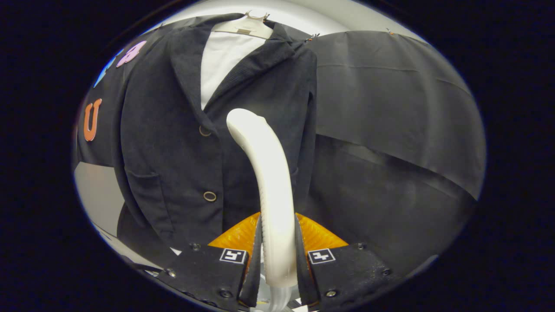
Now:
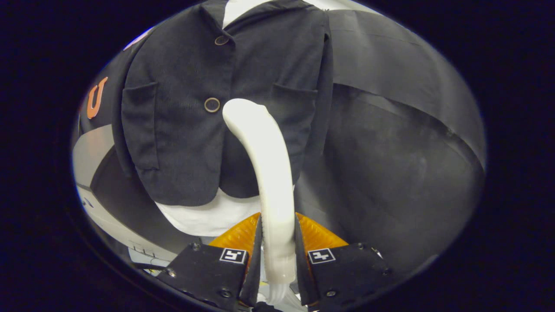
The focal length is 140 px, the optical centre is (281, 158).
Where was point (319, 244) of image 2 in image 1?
on the gripper
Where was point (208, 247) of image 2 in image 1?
on the gripper
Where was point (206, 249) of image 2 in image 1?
on the gripper
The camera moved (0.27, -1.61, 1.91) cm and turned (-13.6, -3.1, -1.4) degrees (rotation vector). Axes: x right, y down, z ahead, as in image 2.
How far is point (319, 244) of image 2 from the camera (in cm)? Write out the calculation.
In image 1: it moves with the camera, so can't triangulate
Depth by eye ~ 8.2 cm
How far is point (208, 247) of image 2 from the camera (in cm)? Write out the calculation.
In image 1: it moves with the camera, so can't triangulate
Depth by eye ~ 6.2 cm
